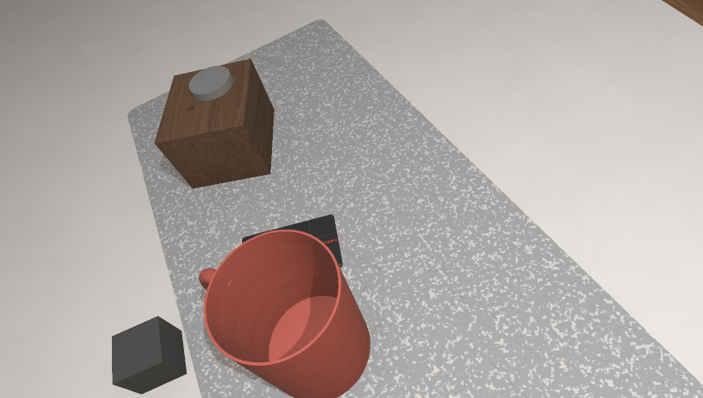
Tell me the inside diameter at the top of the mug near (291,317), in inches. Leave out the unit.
2.9

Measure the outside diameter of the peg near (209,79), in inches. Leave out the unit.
1.6

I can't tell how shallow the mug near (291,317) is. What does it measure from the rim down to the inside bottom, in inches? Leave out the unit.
3.8

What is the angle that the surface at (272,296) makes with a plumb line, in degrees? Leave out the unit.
0

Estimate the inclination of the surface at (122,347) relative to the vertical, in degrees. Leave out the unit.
90

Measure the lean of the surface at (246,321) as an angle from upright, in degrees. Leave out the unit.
0

